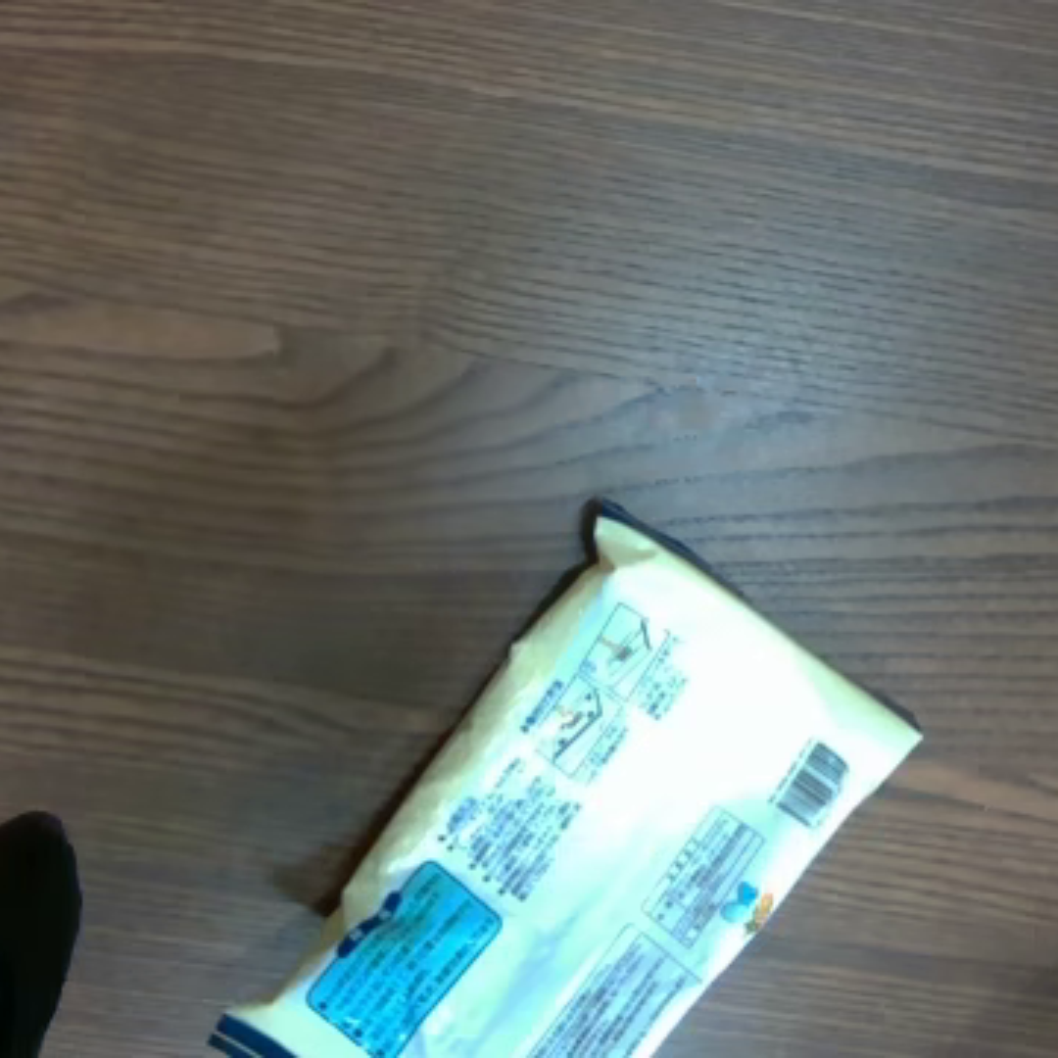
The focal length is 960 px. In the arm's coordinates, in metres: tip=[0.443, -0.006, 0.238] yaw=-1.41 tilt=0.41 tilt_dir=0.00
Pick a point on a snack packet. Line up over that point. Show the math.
Snack packet: pixel (601, 839)
Spot straight below the gripper: (508, 590)
Offset right in the image ≈ 0.031 m
Offset up in the image ≈ -0.080 m
Image right, in the arm's axes = (cos(yaw), sin(yaw)) = (cos(-1.41), sin(-1.41)) = (0.160, -0.987)
Image up, in the arm's axes = (-sin(yaw), cos(yaw)) = (0.987, 0.160)
Move = offset right · image right + offset up · image up = 0.031 · (0.160, -0.987) + (-0.080) · (0.987, 0.160) = (-0.074, -0.043) m
Target = tip + move = (0.443, -0.006) + (-0.074, -0.043) = (0.369, -0.049) m
Length of the move = √((-0.074)² + (-0.043)²) = 0.086 m
Already lined up (within 0.02 m)? 0.086 ≥ 0.02, so no
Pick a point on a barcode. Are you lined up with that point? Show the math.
Barcode: pixel (818, 780)
Spot straight below the gripper: (508, 590)
Offset right in the image ≈ 0.100 m
Offset up in the image ≈ -0.057 m
Image right, in the arm's axes = (cos(yaw), sin(yaw)) = (cos(-1.41), sin(-1.41)) = (0.160, -0.987)
Image up, in the arm's axes = (-sin(yaw), cos(yaw)) = (0.987, 0.160)
Move = offset right · image right + offset up · image up = 0.100 · (0.160, -0.987) + (-0.057) · (0.987, 0.160) = (-0.040, -0.108) m
Target = tip + move = (0.443, -0.006) + (-0.040, -0.108) = (0.403, -0.114) m
Length of the move = √((-0.040)² + (-0.108)²) = 0.115 m
Lined up (within 0.02 m)? 0.115 ≥ 0.02, so no
